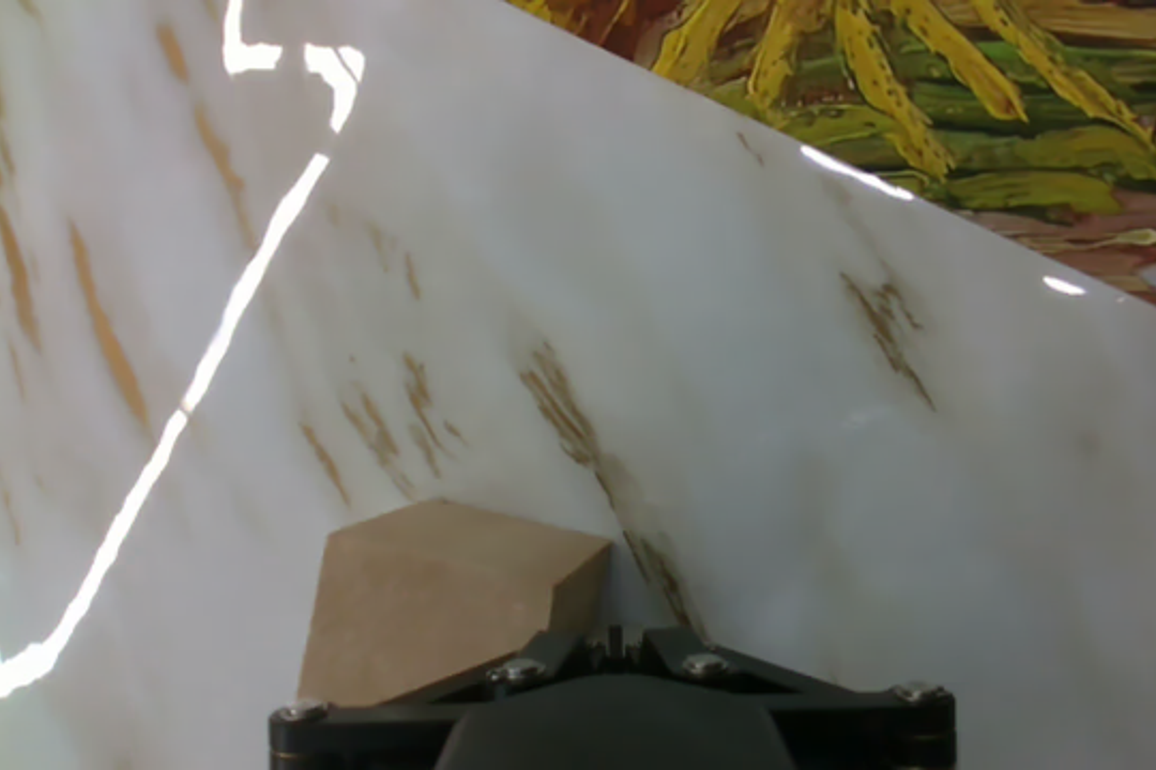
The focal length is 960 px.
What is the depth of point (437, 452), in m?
0.294
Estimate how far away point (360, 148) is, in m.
0.298
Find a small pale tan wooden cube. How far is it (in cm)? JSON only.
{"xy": [448, 578], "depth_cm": 22.7}
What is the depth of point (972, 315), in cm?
26.4
